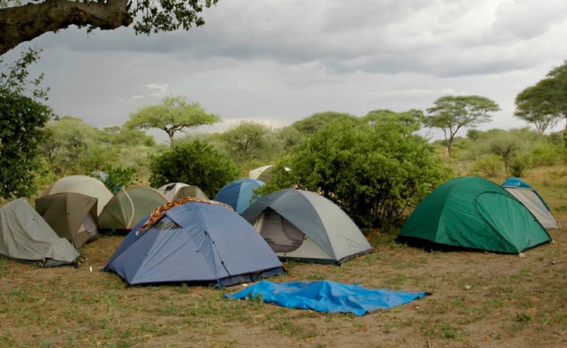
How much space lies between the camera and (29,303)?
6.95 metres

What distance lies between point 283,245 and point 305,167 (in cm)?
301

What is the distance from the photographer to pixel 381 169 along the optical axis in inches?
462

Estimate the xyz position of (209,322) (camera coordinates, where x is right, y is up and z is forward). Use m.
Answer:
(-0.83, -1.65, 5.81)

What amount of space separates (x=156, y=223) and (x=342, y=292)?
338 cm

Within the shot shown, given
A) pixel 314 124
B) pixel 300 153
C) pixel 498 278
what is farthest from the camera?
pixel 314 124

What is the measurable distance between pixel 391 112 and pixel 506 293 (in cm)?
3905

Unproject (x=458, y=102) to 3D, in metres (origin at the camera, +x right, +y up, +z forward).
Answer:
(13.51, 5.54, 40.31)

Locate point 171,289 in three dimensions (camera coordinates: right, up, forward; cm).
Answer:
(-161, -165, 749)

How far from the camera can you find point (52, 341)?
5316 mm

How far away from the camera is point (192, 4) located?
10.5m

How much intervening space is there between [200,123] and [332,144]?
3048cm

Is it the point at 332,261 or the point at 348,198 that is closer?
the point at 332,261

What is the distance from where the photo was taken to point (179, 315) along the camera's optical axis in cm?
622

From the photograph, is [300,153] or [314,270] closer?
[314,270]

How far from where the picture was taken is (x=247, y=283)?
7.89 metres

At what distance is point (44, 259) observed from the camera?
9609 millimetres

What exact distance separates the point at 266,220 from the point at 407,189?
394cm

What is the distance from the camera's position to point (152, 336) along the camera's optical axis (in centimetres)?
538

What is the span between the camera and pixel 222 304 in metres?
6.62

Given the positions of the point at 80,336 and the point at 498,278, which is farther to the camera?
the point at 498,278

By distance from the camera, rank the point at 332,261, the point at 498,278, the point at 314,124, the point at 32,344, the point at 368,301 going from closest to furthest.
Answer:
1. the point at 32,344
2. the point at 368,301
3. the point at 498,278
4. the point at 332,261
5. the point at 314,124

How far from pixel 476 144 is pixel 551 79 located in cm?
583
